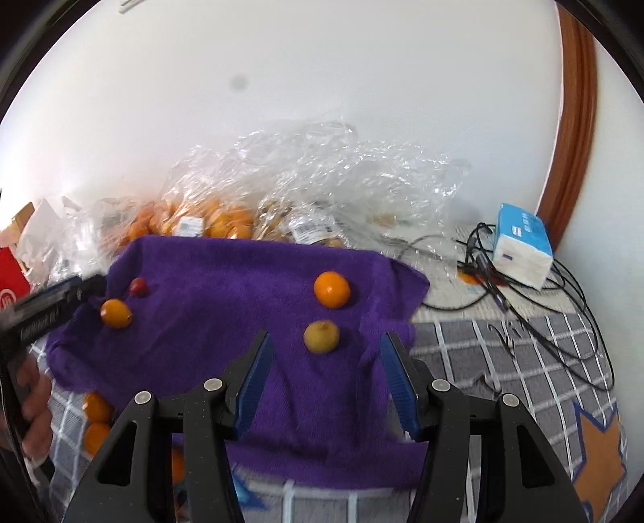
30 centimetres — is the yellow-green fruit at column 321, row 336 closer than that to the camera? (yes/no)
yes

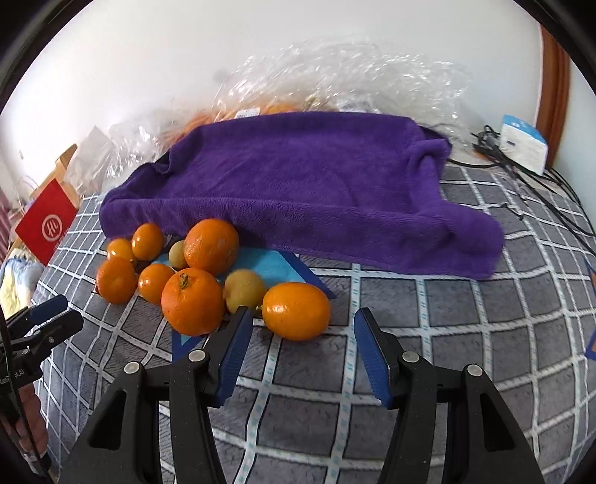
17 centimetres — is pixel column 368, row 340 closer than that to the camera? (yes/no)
yes

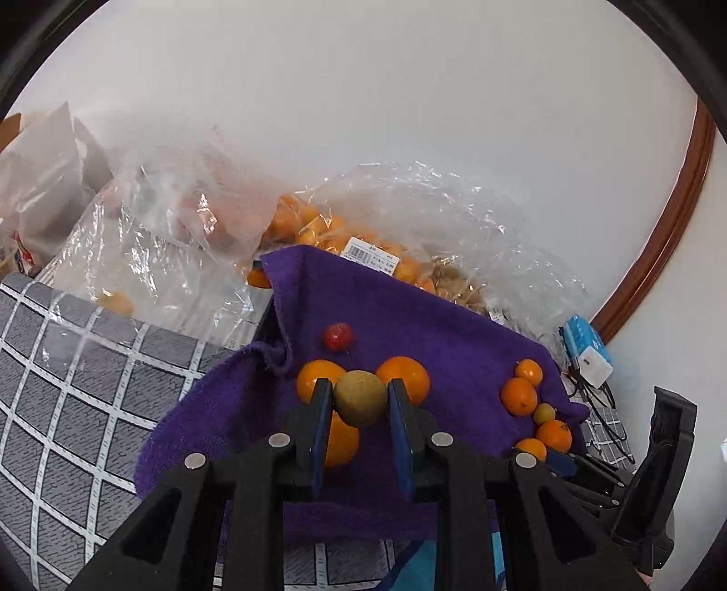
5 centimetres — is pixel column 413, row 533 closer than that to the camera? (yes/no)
no

